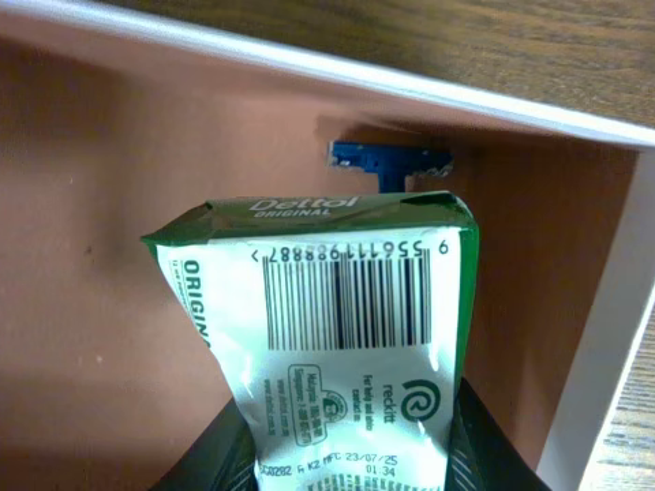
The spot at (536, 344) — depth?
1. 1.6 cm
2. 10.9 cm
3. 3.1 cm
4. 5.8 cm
2.
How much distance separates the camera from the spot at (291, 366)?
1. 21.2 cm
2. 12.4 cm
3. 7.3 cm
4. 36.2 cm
3.
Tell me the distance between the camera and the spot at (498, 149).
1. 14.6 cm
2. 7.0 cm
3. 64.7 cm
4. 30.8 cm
1.
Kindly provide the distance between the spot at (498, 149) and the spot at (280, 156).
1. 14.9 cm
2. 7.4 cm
2.
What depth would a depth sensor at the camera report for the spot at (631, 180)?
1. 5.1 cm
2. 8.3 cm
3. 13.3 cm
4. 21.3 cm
2.
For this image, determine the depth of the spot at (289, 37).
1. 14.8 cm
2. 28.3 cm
1.
